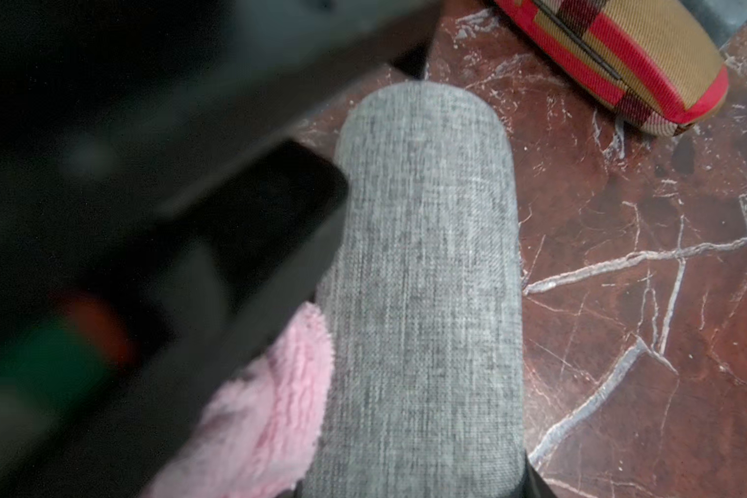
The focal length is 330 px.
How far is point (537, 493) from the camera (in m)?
0.08
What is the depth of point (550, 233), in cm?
15.4
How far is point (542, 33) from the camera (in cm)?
16.7
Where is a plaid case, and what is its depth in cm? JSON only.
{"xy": [626, 56], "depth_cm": 15.3}
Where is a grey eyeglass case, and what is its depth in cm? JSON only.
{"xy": [421, 331], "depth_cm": 8.8}
